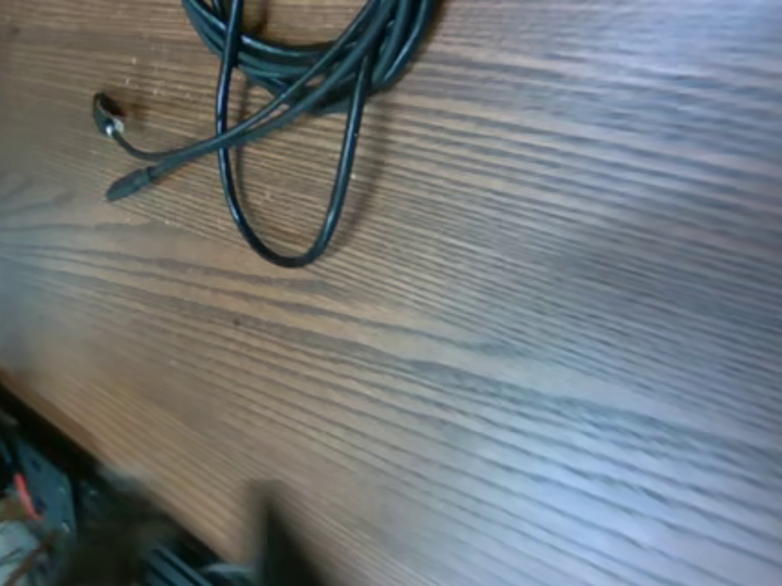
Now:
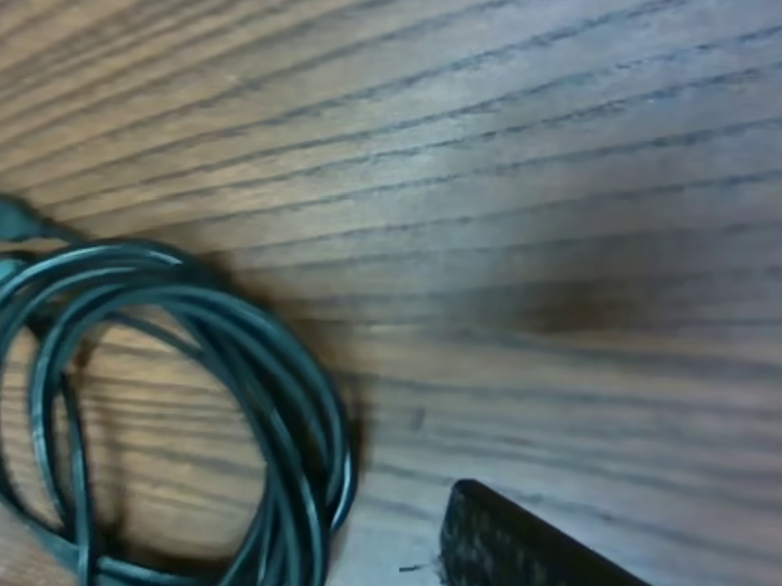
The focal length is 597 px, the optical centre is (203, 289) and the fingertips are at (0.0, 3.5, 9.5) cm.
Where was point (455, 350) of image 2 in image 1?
out of view
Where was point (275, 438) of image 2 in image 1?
out of view
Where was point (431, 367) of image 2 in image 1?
out of view
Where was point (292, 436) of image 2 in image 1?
out of view
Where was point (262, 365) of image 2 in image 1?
out of view
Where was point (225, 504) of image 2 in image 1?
out of view
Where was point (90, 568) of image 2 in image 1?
[233, 40]
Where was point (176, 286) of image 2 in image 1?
out of view
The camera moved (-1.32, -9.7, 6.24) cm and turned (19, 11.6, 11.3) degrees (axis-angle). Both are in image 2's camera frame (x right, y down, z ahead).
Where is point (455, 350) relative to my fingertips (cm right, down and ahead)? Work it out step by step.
In image 1: out of view, so can't triangulate
Depth ≈ 13.3 cm
Right of the camera = (x − centre x) × depth ÷ focal length = (455 − 203) × 13.3 ÷ 597 = 5.6 cm
Down from the camera = (y − centre y) × depth ÷ focal length = (350 − 289) × 13.3 ÷ 597 = 1.4 cm
From the fingertips = (right, down, depth) − fingertips = (5.6, 1.4, 13.3) − (0.0, 3.5, 9.5) = (5.6, -2.1, 3.8) cm
Would the fingertips close on that exact spot? no
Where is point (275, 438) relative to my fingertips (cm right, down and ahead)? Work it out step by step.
In image 1: out of view, so can't triangulate
Depth ≈ 14.3 cm
Right of the camera = (x − centre x) × depth ÷ focal length = (275 − 203) × 14.3 ÷ 597 = 1.7 cm
Down from the camera = (y − centre y) × depth ÷ focal length = (438 − 289) × 14.3 ÷ 597 = 3.6 cm
From the fingertips = (right, down, depth) − fingertips = (1.7, 3.6, 14.3) − (0.0, 3.5, 9.5) = (1.7, 0.1, 4.8) cm
Would the fingertips close on that exact spot? no
